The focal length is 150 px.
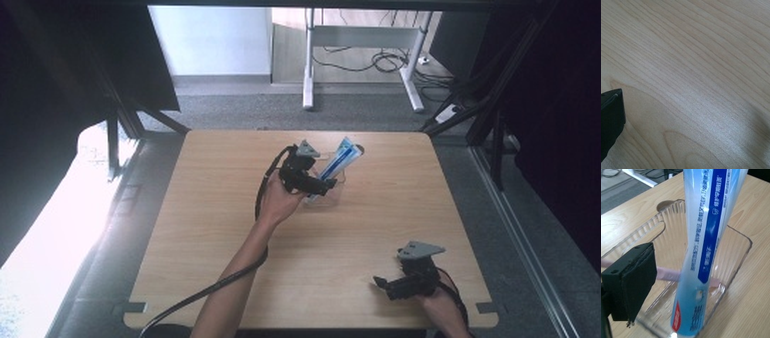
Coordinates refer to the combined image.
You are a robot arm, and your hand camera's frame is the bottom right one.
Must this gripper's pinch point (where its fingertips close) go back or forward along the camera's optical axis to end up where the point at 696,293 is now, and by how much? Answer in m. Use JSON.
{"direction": "forward", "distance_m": 0.021}

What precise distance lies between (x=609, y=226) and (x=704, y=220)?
0.256 m

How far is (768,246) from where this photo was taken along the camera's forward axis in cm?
25.9

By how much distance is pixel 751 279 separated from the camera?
0.224 metres

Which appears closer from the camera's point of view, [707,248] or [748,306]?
[707,248]

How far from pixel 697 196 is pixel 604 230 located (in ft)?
0.824

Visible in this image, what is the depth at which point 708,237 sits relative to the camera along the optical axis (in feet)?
0.391

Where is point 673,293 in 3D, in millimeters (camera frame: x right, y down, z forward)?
(-16, 57, 224)

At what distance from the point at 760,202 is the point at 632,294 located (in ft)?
1.150

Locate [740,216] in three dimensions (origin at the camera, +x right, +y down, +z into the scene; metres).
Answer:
(0.116, -0.078, 0.309)

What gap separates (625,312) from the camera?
7.5 centimetres

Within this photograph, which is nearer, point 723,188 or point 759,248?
point 723,188

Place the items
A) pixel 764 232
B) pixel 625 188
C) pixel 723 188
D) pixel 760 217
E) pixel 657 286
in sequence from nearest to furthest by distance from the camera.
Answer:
pixel 723 188 < pixel 657 286 < pixel 764 232 < pixel 760 217 < pixel 625 188

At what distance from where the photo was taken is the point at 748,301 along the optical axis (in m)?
0.206

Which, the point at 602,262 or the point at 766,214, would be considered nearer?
the point at 602,262

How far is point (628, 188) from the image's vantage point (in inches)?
57.22

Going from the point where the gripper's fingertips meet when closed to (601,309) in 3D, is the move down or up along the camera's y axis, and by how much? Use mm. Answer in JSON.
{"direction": "down", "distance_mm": 19}

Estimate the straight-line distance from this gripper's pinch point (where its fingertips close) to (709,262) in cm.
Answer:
1.8

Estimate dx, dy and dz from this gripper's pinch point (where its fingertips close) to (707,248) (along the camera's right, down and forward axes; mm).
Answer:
(-8, -6, 13)

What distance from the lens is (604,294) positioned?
73mm

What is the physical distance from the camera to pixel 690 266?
12.8 cm

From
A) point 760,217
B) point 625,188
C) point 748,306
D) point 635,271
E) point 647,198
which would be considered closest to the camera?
point 635,271

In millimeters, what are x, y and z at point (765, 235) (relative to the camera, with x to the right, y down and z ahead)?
(153, -35, 274)

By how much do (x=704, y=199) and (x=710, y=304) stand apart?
0.146 meters

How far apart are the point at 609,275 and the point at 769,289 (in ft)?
0.713

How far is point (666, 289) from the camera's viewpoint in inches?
8.93

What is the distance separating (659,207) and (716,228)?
10.32 inches
